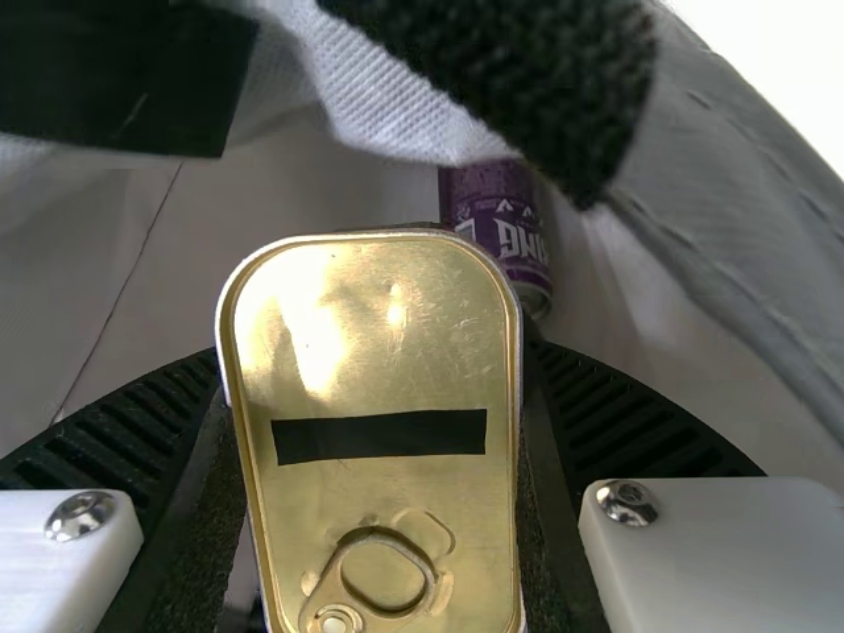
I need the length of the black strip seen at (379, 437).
around 40mm
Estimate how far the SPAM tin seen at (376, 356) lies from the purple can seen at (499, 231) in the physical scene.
around 172mm
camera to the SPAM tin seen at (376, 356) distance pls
around 94mm
